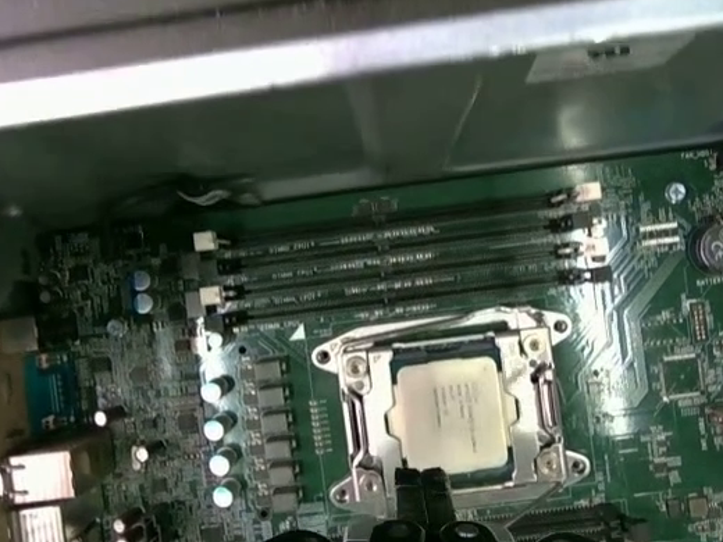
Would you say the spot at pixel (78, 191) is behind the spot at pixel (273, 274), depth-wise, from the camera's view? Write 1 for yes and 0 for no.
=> 0
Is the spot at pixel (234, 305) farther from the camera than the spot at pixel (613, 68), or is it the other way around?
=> The spot at pixel (234, 305).
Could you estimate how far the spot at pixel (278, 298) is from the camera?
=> It's about 8.7 in away.
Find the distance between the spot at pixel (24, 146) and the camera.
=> About 5.0 in.
